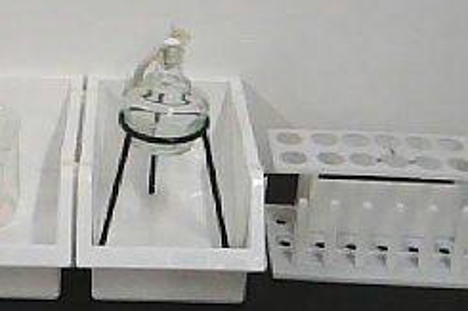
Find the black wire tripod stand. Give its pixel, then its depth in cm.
(203, 136), 95.7 cm
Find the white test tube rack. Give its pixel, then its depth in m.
(382, 207), 0.861 m
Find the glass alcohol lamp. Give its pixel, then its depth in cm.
(165, 100), 86.1 cm
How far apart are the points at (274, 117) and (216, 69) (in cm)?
8.0
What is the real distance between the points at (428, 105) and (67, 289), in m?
0.42
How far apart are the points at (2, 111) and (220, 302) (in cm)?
29.9
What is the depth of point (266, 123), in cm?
96.6
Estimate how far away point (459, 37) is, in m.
0.93
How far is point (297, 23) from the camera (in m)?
0.91
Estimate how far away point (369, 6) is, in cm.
90.7
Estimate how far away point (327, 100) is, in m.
0.95
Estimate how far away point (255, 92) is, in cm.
94.6
